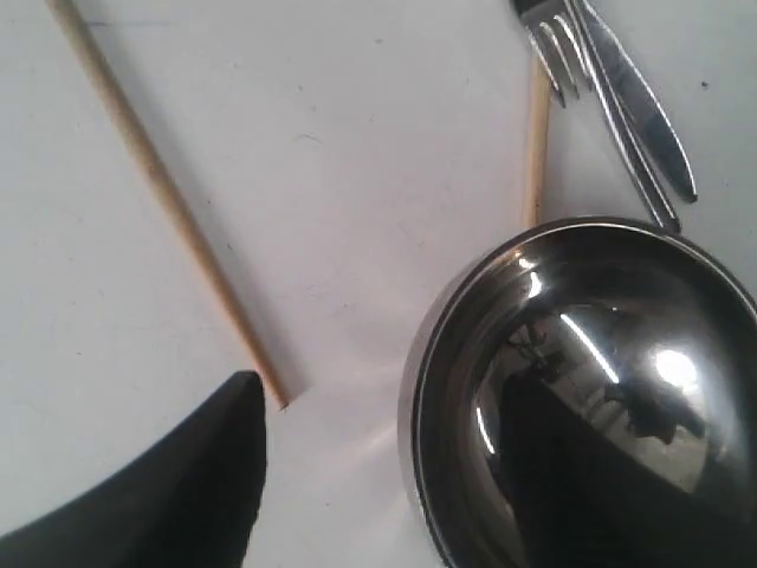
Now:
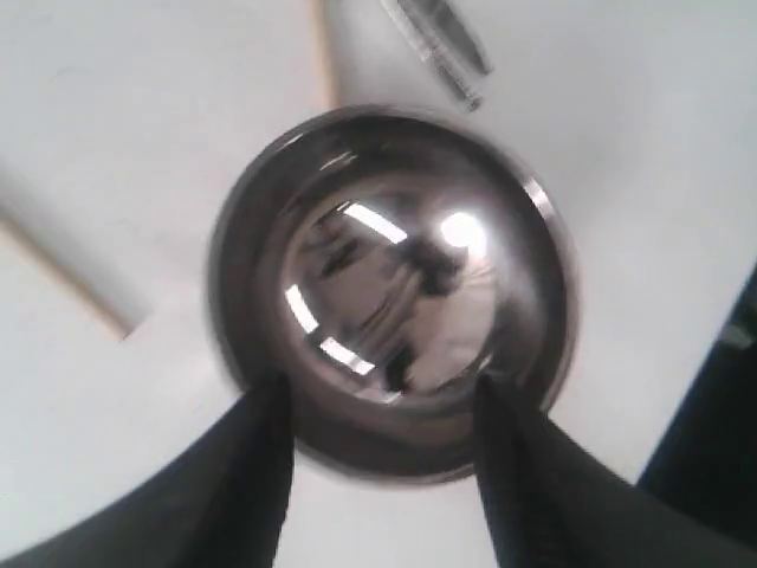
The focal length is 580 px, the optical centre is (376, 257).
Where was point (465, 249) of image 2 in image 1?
[680, 388]
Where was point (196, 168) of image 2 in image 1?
[386, 246]
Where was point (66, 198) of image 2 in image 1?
[262, 253]
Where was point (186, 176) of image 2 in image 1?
[375, 252]
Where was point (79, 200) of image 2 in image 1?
[273, 258]
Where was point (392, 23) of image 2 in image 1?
[603, 134]
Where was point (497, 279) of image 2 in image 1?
[712, 433]
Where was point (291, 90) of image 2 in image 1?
[491, 185]
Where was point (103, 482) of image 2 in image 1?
hidden
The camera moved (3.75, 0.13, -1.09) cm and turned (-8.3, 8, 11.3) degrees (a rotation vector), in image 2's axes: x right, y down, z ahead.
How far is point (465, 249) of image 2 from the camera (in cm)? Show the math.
In image 1: (680, 388)
Lens distortion: small
Without the rotation = (680, 388) rotated by (8.3, -8, -11.3) degrees = (590, 248)
Parallax in x = 590 - 465 = 125 px
Pixels from centre = 590 - 376 = 214 px
Depth = (focal length * move right - pixels from centre * move ahead) / parallax = (580 * 3.75 - 214 * (-1.09)) / 125 = (2175 - (-233.26)) / 125 = 2408.26 / 125 = 19.3 cm
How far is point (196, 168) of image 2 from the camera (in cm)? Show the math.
In image 1: (386, 246)
Lens distortion: small
Without the rotation = (386, 246) rotated by (8.3, -8, -11.3) degrees = (294, 167)
Parallax in x = 294 - 196 = 98 px
Pixels from centre = 294 - 376 = -82 px
Depth = (focal length * move right - pixels from centre * move ahead) / parallax = (580 * 3.75 - (-82) * (-1.09)) / 98 = (2175 - 89.38) / 98 = 2085.62 / 98 = 21.3 cm
